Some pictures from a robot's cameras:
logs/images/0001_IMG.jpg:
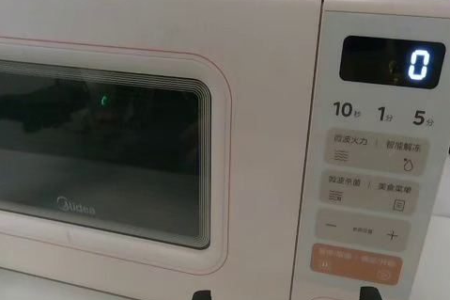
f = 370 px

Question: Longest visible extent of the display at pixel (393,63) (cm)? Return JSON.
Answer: {"answer_cm": 5}

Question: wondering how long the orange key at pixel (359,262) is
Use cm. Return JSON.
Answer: {"answer_cm": 6}

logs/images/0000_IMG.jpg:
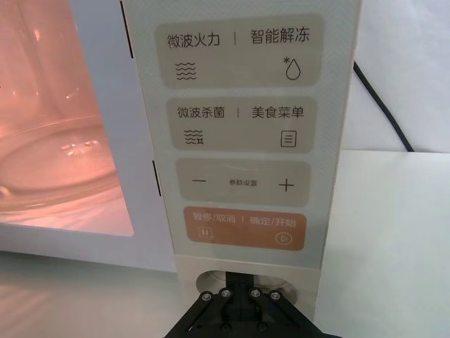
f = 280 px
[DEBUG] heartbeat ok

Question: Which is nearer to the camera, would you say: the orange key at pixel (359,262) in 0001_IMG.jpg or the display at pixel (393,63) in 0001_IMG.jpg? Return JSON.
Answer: {"answer": "display"}

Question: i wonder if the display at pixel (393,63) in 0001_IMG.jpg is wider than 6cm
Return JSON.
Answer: {"answer": false}

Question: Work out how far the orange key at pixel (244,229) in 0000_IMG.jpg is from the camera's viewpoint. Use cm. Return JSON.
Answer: {"answer_cm": 14}

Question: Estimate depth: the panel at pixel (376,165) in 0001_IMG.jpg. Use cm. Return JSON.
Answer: {"answer_cm": 22}

